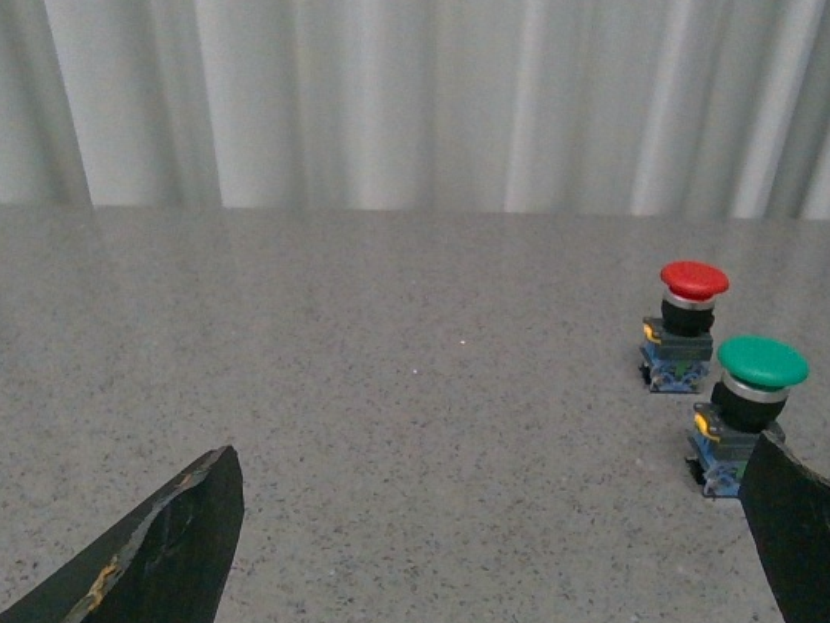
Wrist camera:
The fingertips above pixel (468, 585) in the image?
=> yes
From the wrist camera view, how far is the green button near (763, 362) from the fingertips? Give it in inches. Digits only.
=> 9.0
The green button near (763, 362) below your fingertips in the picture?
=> no
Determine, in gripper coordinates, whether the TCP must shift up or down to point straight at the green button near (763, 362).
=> down
